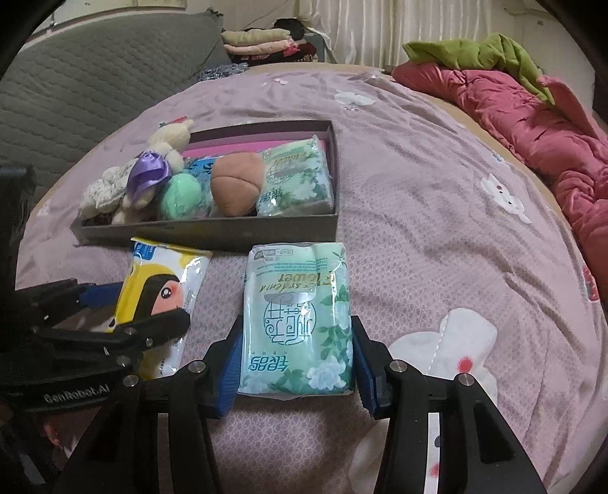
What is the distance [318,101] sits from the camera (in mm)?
420

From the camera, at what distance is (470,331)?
121mm

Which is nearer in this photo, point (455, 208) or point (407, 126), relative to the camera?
point (455, 208)

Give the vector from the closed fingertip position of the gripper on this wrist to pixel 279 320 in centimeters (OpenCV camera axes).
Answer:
(-1.0, -1.0, -2.7)

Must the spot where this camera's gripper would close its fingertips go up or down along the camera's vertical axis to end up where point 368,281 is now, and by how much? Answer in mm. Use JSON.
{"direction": "up", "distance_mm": 23}

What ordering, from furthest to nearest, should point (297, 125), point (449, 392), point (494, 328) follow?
point (297, 125)
point (494, 328)
point (449, 392)

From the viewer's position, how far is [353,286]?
0.477 ft

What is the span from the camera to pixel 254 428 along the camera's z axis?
0.100 metres

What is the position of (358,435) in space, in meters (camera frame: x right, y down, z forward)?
(0.030, 0.091, 0.094)

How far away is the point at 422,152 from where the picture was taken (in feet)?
0.892

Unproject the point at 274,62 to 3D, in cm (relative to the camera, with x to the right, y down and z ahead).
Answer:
(-18.8, -147.5, 127.6)

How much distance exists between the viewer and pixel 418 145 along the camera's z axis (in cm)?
28.7

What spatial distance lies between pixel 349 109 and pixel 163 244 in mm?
413

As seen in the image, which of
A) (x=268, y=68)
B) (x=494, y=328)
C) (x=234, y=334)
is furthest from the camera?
(x=268, y=68)

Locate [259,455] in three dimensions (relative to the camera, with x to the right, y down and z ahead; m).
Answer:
(-0.021, 0.101, 0.089)

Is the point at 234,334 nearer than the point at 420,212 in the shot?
Yes

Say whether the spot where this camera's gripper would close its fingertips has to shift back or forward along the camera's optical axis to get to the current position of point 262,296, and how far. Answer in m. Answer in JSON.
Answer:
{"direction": "back", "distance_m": 0.020}

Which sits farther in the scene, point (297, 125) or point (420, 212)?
point (297, 125)

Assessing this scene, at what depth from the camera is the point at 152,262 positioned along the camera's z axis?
15.2 centimetres

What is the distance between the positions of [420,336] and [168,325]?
149mm

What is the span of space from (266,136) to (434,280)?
297mm

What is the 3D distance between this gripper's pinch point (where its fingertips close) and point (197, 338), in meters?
0.068

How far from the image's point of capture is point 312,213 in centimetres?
15.8

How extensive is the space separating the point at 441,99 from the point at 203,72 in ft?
4.121

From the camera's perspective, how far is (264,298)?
0.109 metres

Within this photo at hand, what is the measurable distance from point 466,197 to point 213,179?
0.265 m

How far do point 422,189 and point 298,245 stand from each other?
18.1 centimetres
